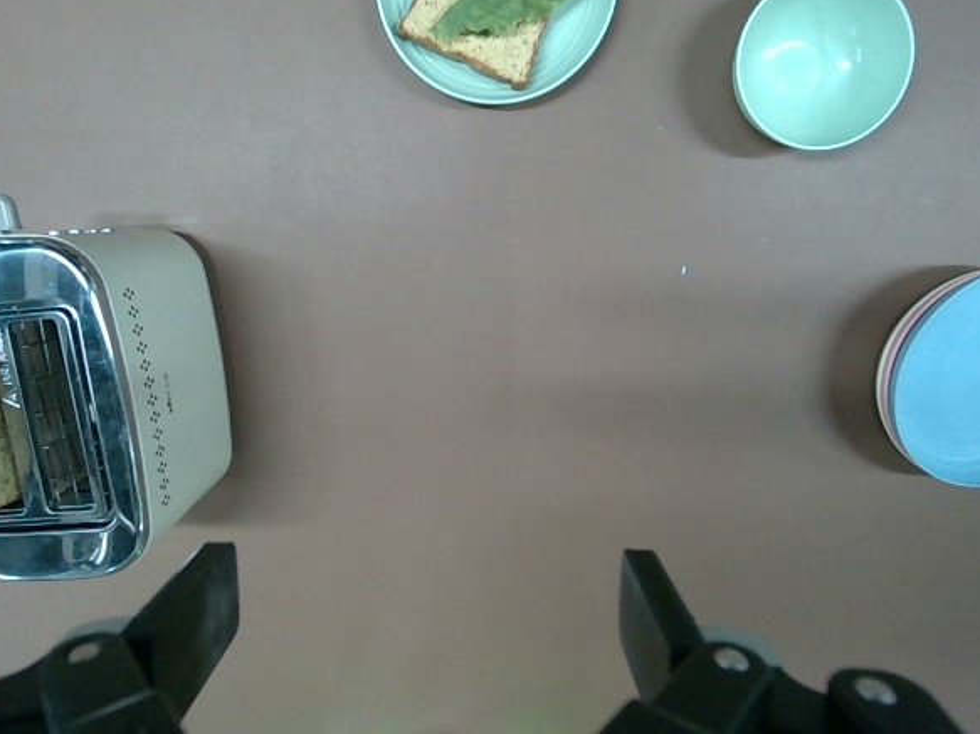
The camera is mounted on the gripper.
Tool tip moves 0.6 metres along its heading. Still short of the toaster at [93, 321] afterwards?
No
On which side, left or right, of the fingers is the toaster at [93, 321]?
Left
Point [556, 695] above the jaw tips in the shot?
No
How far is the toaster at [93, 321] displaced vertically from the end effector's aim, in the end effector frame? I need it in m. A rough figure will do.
0.05 metres up
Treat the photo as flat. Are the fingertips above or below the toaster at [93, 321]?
Below
